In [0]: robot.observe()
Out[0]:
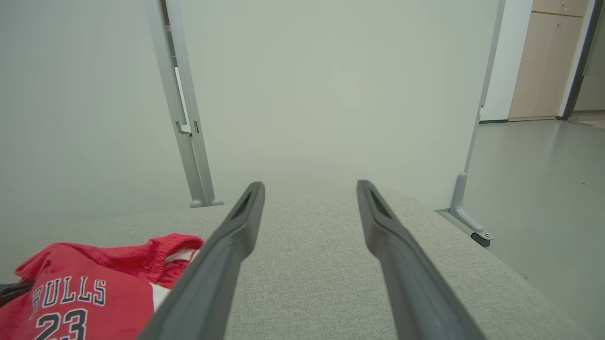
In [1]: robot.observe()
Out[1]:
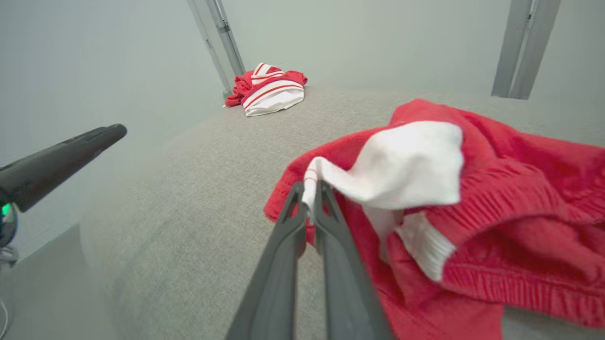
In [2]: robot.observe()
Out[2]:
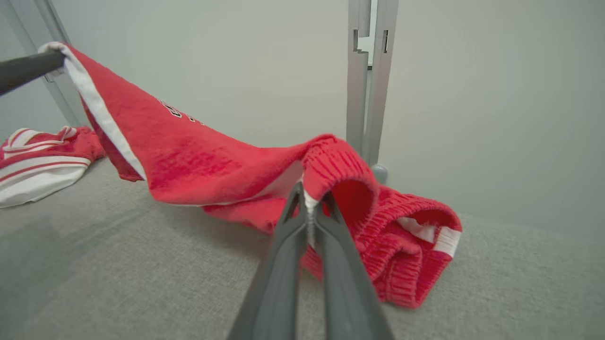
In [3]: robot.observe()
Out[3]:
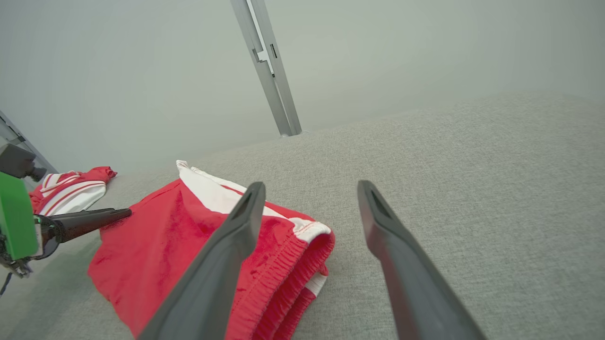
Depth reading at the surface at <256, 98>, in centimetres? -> approximately 71.4 centimeters
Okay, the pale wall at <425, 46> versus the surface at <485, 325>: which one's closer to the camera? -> the surface at <485, 325>
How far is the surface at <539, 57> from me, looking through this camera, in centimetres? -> approximately 57.9 centimeters
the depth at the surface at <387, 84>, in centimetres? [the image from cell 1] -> approximately 71.6 centimeters
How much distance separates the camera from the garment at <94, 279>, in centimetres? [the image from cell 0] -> approximately 21.5 centimeters
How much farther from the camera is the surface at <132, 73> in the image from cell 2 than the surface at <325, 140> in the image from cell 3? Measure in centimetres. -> 31.0 centimeters
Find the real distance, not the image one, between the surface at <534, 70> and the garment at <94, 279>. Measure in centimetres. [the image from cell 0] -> approximately 447.0 centimeters
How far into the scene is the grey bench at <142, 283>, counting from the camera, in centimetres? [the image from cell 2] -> approximately 17.6 centimeters
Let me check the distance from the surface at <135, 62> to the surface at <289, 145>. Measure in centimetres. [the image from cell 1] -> approximately 86.0 centimeters
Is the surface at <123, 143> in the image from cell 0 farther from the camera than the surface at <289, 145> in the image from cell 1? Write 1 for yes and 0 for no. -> 1
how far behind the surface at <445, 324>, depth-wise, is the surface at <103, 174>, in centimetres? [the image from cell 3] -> approximately 46.2 centimeters
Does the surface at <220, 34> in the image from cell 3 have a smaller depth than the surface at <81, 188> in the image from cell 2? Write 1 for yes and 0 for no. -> 0
